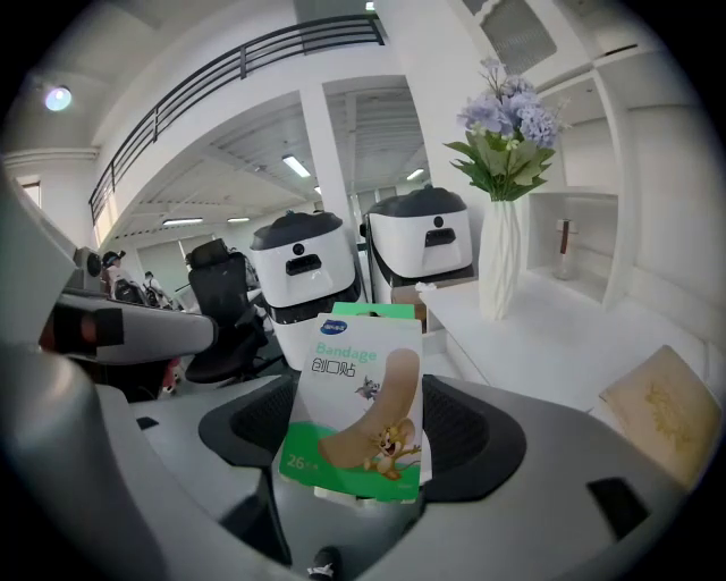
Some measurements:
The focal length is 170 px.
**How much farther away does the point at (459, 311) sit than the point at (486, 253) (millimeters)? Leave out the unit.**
83

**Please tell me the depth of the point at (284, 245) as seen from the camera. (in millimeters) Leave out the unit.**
722

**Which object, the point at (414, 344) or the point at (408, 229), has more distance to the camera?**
point at (408, 229)

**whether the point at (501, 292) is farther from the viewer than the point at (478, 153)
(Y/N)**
Y.

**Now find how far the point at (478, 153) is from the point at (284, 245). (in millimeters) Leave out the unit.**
745

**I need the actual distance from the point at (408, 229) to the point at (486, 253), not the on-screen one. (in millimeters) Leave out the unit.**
526

